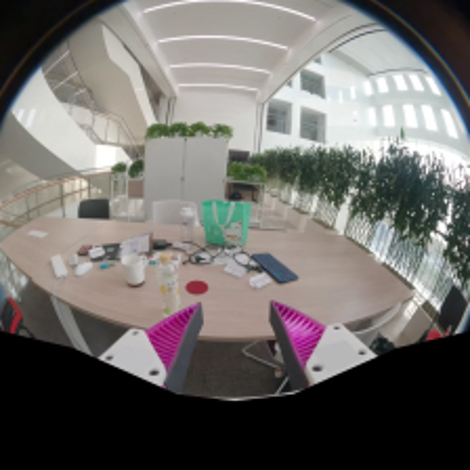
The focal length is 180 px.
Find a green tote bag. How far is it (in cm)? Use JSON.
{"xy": [227, 221], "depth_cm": 100.1}
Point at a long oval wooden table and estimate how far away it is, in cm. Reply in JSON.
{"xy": [315, 257], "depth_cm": 101.4}
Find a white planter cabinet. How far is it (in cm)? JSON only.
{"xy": [185, 168], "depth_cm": 306.3}
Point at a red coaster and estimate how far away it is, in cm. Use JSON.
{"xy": [198, 284], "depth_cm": 69.4}
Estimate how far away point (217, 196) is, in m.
3.268
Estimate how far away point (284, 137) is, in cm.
664.5
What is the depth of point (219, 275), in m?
0.766
